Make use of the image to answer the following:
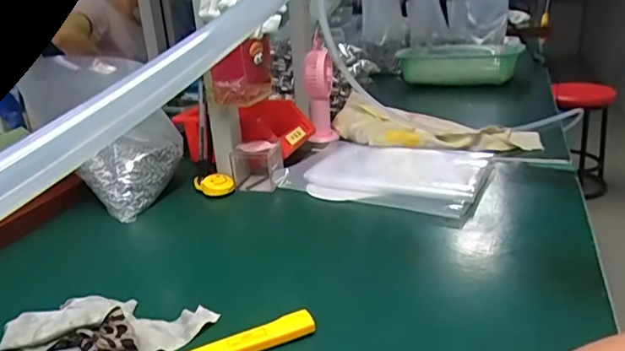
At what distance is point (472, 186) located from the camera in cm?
59.4

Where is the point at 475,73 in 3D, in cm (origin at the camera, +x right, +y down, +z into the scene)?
(39.2, -24.4, 119.8)

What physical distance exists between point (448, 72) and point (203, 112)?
0.76 metres

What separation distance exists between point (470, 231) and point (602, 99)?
1.91 m

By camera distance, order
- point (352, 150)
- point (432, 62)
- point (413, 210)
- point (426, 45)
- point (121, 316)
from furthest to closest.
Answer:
point (426, 45)
point (432, 62)
point (352, 150)
point (413, 210)
point (121, 316)

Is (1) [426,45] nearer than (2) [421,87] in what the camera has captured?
No

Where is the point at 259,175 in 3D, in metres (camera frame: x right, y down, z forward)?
(-0.076, 0.001, 0.722)

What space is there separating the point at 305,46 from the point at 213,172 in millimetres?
356

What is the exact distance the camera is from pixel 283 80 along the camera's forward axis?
3.389ft

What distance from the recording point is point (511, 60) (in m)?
1.22

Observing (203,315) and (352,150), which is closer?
(203,315)

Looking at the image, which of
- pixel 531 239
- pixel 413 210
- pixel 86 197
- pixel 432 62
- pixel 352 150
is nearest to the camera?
pixel 531 239

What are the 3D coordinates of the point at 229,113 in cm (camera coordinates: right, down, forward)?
(-11.3, -8.4, 67.6)

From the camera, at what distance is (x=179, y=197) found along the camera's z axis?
2.279ft

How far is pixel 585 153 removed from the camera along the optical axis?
2.27 metres

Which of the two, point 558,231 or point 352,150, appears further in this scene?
point 352,150

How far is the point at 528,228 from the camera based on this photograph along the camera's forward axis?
52.9 cm

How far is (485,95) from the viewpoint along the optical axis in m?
1.31

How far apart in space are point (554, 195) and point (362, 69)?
21.75 inches

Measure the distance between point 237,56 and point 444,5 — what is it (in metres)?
1.46

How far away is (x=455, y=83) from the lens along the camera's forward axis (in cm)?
127.8

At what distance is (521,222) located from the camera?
1.768 feet

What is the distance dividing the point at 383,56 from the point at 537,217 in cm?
120.3
